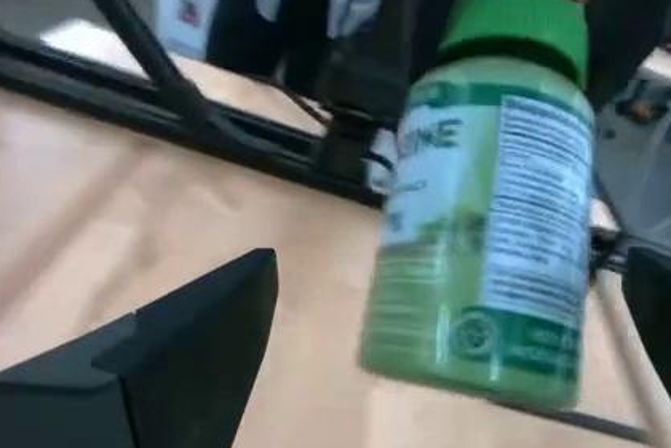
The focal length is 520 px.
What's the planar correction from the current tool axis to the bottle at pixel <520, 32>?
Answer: Right by 1.7 cm, then up by 4.5 cm.
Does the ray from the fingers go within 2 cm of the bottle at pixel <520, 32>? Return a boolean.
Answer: False
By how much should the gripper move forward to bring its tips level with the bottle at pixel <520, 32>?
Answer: Approx. 2.9 cm.
